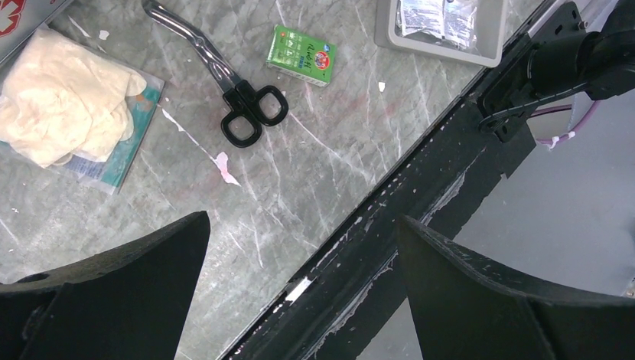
1. Estimate, in the real 3D scene, the distance from the small green box seen at (301, 54) to pixel (30, 170). [centimetres]
That's roughly 22.3 centimeters.
2. Estimate, in the real 3D scene, the distance from pixel (12, 137) to pixel (545, 250). [centimetres]
That's roughly 60.5 centimeters.
3. Estimate, in the real 3D scene, the distance from pixel (368, 271) to pixel (304, 347). [centimetres]
That's roughly 10.2 centimeters.
4. Estimate, in the real 3D scene, the distance from pixel (223, 26) to pixel (109, 70). [centimetres]
That's roughly 9.5 centimeters.
